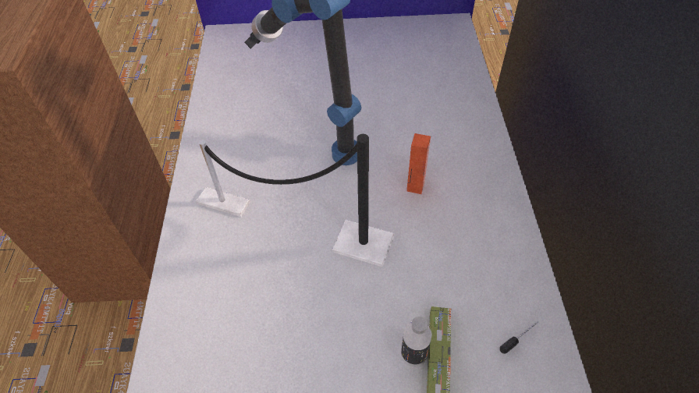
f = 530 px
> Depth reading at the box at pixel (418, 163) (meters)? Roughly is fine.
1.3
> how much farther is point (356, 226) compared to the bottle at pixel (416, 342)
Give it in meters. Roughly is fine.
0.3
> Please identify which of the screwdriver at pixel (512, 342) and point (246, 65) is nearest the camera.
screwdriver at pixel (512, 342)
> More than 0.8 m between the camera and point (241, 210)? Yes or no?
yes
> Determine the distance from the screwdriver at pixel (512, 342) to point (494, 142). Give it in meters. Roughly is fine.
0.6
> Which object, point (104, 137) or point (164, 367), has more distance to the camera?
point (104, 137)
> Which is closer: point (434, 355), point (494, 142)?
point (434, 355)
